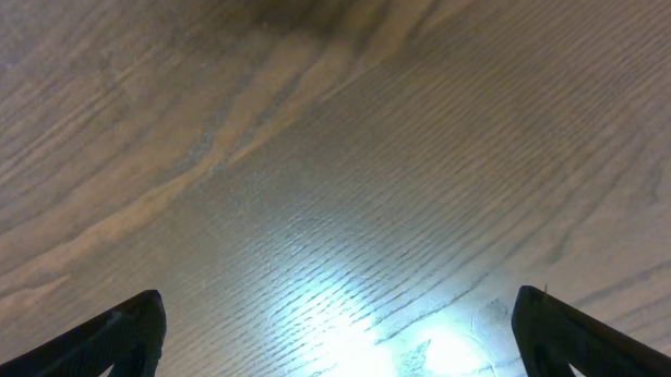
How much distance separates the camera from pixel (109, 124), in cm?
About 23.4 centimetres.
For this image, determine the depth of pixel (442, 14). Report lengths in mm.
Close to 221 millimetres.
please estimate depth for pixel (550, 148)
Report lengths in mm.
I'd estimate 232 millimetres.
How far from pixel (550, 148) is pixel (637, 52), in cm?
About 7.9 centimetres, straight-line.
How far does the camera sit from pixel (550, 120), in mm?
Roughly 229 millimetres from the viewpoint.
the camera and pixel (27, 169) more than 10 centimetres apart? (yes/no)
yes
